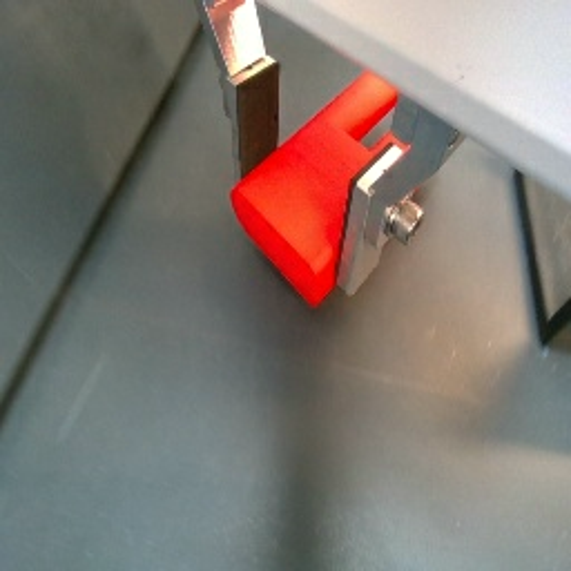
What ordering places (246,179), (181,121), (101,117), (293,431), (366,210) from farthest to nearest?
(181,121)
(101,117)
(246,179)
(293,431)
(366,210)

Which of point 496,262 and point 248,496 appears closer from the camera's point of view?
point 248,496

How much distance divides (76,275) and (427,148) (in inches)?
6.14

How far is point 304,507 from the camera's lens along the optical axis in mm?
123

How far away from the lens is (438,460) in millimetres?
128

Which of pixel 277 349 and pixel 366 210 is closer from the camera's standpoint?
pixel 366 210

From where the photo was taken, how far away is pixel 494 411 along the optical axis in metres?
0.135

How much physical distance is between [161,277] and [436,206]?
0.140 meters

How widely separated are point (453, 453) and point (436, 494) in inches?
0.54

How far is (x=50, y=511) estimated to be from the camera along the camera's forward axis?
124mm

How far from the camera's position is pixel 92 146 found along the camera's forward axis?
0.175 m

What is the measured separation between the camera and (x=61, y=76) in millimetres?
169

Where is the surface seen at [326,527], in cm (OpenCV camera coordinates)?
(1.6, 6.2, 12.0)

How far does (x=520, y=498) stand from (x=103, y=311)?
6.91 inches

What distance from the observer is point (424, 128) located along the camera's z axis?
0.098 meters

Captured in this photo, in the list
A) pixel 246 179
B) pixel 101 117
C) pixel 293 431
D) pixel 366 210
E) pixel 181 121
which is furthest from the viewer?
pixel 181 121

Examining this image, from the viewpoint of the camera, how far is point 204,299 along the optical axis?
159 mm

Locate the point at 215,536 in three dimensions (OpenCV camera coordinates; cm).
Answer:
(-2.2, 6.4, 11.9)

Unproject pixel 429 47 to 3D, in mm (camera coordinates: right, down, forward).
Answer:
(28, -33, 63)

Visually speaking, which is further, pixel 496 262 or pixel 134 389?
pixel 496 262

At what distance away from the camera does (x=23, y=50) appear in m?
0.159

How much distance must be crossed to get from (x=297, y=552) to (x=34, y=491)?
0.319ft

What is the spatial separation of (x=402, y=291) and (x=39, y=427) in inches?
6.22
